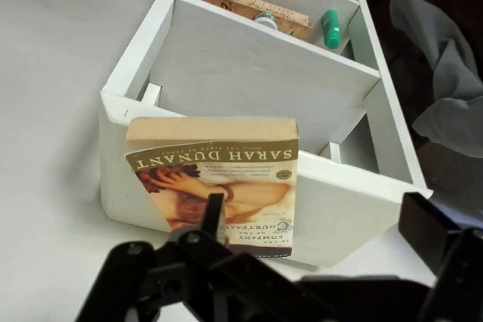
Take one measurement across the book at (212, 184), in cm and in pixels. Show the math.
Real size ≈ 13.2 cm
Endpoints: (138, 181), (295, 189)
Apparent size = √((295 - 138)² + (189 - 181)²) = 157 px
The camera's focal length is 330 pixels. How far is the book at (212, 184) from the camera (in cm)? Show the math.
Distance from the camera = focal length × real size / apparent size = 330 × 13.2 / 157 = 27.7 cm
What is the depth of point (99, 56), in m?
0.572
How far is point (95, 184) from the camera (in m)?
0.429
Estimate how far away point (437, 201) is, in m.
0.656
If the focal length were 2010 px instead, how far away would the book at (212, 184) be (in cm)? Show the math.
Distance from the camera = focal length × real size / apparent size = 2010 × 13.2 / 157 = 169.0 cm
